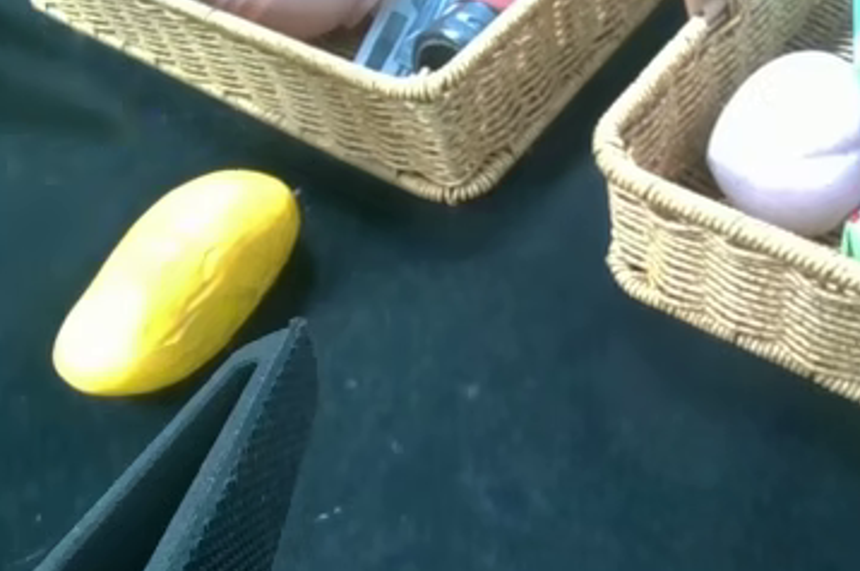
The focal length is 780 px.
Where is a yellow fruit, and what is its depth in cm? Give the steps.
Pixel: (200, 255)
Opposite edges: (96, 395), (261, 176)
Span in the image = sqrt((261 - 96)**2 + (395 - 176)**2) = 274 px
Physical span ~ 11.4 cm
Depth = focal length * physical span / span in the image = 780 * 11.4 / 274 = 32.5 cm
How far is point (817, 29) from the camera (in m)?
0.373
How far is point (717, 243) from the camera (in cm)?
26.3
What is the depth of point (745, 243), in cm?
25.3
